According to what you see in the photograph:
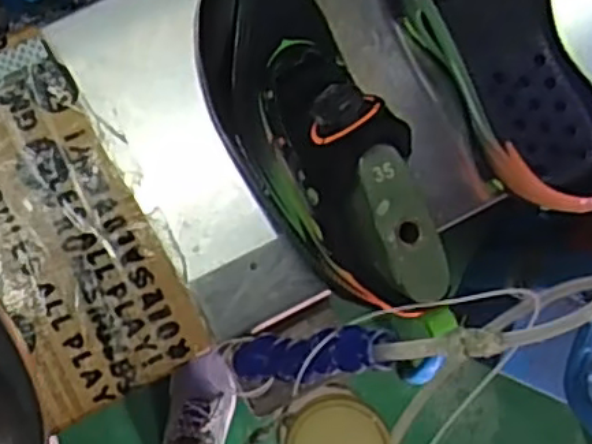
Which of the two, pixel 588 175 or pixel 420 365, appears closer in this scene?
pixel 588 175

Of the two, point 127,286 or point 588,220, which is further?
point 588,220

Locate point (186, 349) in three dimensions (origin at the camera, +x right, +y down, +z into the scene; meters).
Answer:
(-0.071, 0.082, 0.518)

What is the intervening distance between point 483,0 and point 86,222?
299 mm

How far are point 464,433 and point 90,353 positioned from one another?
928 mm

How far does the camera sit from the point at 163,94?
2.349 feet

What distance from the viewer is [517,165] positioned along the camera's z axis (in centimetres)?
51.6

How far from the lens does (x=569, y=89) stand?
54.4cm

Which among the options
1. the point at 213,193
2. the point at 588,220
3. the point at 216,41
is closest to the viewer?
the point at 216,41

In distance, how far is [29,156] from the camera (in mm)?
509

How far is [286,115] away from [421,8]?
12.7cm

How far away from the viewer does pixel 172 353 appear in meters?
0.518

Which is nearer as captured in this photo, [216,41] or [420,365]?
[216,41]

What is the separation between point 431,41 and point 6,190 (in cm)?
29.4

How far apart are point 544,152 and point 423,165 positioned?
0.079m

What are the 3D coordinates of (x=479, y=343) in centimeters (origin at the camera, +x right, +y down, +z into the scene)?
(8.3, 5.5, 37.4)

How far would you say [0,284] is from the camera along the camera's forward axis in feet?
1.647

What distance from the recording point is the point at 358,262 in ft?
1.501

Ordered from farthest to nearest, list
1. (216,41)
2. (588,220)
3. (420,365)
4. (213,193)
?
1. (420,365)
2. (588,220)
3. (213,193)
4. (216,41)

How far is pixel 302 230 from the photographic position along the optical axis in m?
0.491

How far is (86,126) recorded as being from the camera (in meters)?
0.514

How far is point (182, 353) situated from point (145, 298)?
43mm

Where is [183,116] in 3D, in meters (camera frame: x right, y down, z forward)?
(-0.101, -0.094, 0.718)
